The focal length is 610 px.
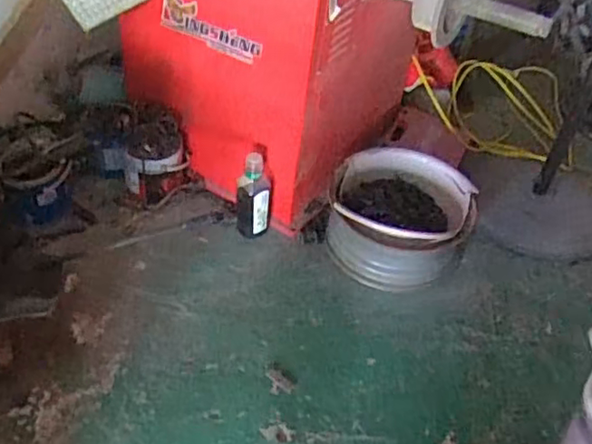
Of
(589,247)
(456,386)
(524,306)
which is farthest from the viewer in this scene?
(589,247)

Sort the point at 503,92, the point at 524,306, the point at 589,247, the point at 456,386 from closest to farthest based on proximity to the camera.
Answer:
the point at 456,386 → the point at 524,306 → the point at 589,247 → the point at 503,92

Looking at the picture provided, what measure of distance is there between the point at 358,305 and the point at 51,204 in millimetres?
792

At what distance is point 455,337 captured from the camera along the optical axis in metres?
1.41

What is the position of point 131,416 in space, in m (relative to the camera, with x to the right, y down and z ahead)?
(-0.330, 0.388, 1.213)

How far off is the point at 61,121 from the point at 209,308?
71.1cm

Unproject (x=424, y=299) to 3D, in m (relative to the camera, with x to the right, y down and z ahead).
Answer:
(0.299, 0.180, 1.460)

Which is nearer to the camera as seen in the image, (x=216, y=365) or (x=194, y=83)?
(x=216, y=365)

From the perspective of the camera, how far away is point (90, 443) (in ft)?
3.85

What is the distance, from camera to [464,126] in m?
1.87

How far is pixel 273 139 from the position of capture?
56.99 inches

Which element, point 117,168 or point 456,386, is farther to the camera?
point 117,168

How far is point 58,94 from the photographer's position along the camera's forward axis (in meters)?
1.60

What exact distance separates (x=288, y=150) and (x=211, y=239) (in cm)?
30.0

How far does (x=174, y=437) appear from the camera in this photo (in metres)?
1.19

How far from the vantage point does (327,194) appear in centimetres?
162.0

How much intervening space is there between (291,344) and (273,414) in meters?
0.18

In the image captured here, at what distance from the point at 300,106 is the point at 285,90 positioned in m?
0.05

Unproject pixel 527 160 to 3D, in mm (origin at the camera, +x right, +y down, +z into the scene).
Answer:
(667, -179, 1811)

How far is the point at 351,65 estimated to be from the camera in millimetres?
1420

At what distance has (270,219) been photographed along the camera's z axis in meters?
1.56

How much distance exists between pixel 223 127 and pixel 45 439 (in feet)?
2.61
